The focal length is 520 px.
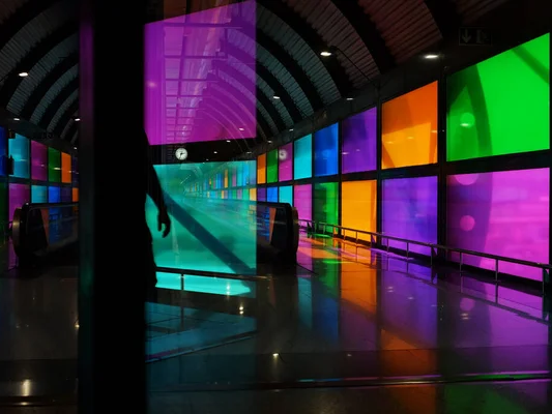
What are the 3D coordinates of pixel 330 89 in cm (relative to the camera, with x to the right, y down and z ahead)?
(204, -436, 1953)

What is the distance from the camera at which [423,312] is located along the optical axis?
6861mm

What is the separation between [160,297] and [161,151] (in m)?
4.57

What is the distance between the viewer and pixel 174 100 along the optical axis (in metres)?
20.5

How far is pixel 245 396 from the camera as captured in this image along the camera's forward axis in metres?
3.77

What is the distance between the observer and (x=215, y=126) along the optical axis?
98.9 ft

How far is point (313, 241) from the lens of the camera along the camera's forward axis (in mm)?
18297

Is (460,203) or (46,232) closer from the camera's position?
(460,203)

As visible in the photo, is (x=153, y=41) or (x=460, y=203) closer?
(x=153, y=41)

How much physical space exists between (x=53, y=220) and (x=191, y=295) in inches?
339

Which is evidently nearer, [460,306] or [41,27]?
[460,306]

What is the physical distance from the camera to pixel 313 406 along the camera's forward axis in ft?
11.9

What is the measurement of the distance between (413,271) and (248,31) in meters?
10.0

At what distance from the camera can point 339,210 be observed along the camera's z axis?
745 inches

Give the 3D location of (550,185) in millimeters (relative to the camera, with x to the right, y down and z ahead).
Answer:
(4366, -338, 8444)

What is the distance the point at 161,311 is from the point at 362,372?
3.33 m

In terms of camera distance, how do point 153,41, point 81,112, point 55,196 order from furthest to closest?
point 55,196, point 153,41, point 81,112

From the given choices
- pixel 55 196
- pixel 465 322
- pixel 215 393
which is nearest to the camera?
pixel 215 393

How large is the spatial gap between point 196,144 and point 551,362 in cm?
1592

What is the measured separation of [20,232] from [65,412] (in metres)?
8.19

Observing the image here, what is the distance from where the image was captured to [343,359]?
470 cm

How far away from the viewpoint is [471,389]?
3.99 metres

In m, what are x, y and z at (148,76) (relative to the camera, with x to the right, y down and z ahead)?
(-0.39, -0.40, 1.59)
